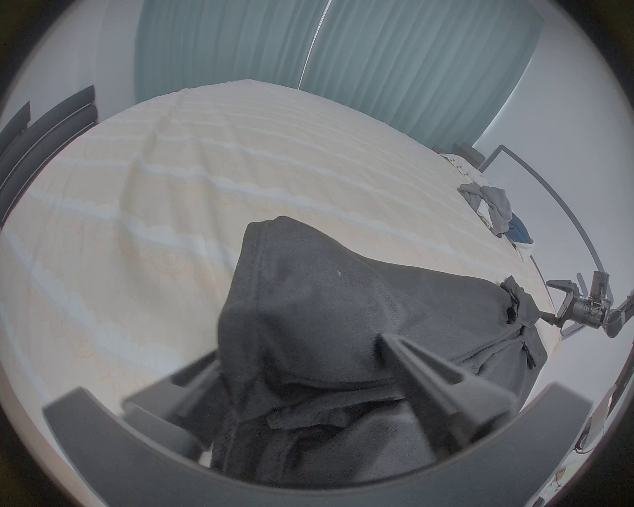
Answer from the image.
viewer distance to the surface at 207,171 (cm): 14.5
viewer distance to the surface at 413,150 (cm): 62.8
viewer distance to the surface at 209,346 (cm): 7.3
viewer distance to the surface at 179,179 (cm): 12.8
viewer distance to the surface at 461,243 (cm): 24.6
viewer distance to the surface at 258,216 (cm): 13.5
distance between the surface at 209,346 and the surface at 413,150 (cm): 90.1
